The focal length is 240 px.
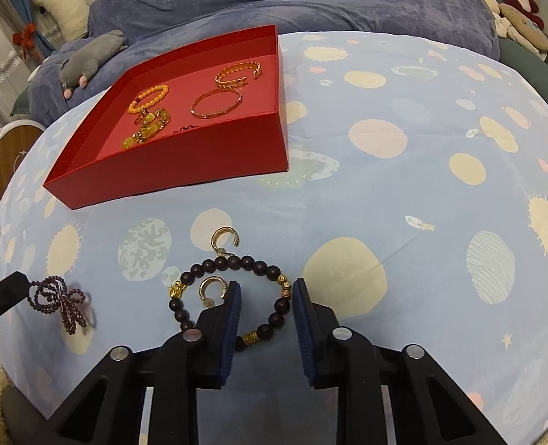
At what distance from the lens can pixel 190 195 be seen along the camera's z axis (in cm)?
17.4

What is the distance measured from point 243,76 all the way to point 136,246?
0.23 meters

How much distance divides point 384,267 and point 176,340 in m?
0.11

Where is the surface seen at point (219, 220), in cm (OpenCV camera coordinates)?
(-3.6, -0.1, 15.8)

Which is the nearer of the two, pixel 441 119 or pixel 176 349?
pixel 176 349

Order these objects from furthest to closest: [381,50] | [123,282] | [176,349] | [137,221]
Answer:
1. [381,50]
2. [137,221]
3. [123,282]
4. [176,349]

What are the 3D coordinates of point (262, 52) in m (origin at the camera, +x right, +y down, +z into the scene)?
(-0.014, -0.241, 0.284)

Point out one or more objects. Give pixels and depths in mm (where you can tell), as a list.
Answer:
- bedsheet (404,185): 147 mm
- small gold hoop earring (212,288)
- dark bead bracelet (276,320)

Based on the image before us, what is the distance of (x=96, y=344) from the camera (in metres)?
0.12

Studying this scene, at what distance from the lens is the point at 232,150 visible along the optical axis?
14.9 cm

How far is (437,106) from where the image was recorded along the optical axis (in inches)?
7.33

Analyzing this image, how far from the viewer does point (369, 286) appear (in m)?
0.12

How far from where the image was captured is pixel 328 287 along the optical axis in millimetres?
124

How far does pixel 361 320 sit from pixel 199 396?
9.6cm

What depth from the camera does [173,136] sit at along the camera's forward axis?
5.32 inches

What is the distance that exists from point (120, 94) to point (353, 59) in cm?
33.2

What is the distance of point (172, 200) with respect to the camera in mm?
175

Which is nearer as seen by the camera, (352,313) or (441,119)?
(352,313)
